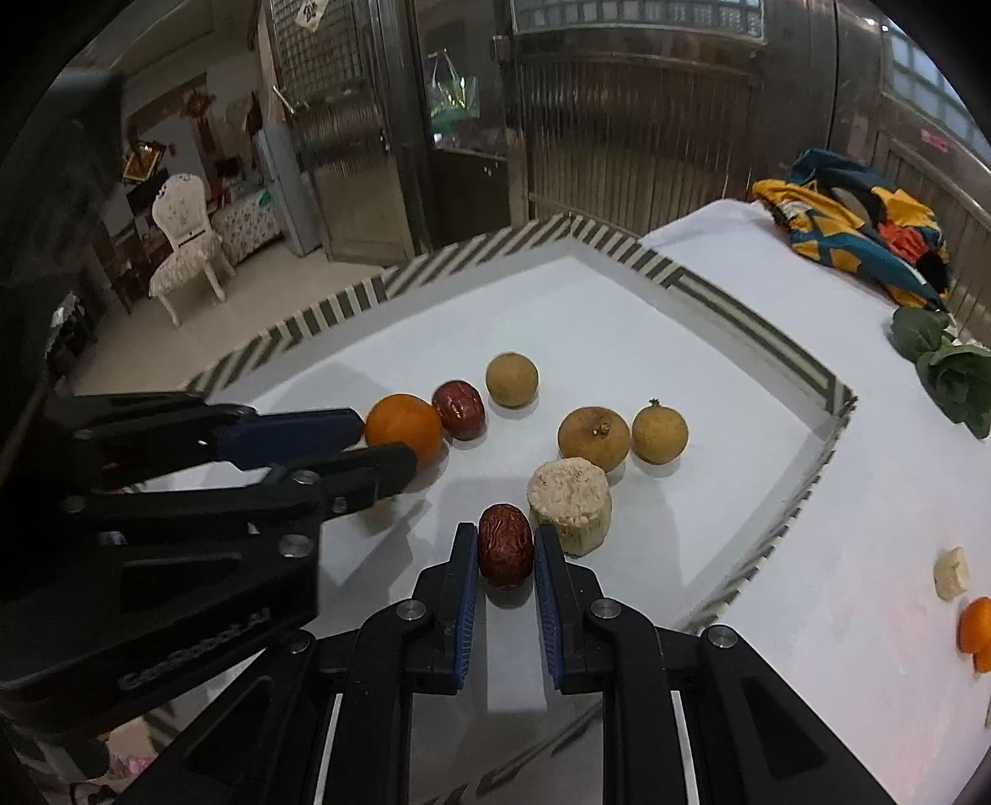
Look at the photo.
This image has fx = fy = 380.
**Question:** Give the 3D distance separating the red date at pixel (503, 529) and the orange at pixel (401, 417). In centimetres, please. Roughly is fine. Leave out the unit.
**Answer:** 6

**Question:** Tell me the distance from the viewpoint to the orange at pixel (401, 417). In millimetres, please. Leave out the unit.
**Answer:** 141

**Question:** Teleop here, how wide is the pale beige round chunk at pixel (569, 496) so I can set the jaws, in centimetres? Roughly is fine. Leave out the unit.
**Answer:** 3

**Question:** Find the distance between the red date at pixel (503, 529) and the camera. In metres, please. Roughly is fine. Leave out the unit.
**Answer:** 0.12

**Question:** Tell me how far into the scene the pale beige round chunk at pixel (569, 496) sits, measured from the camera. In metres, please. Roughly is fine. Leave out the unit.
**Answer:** 0.13

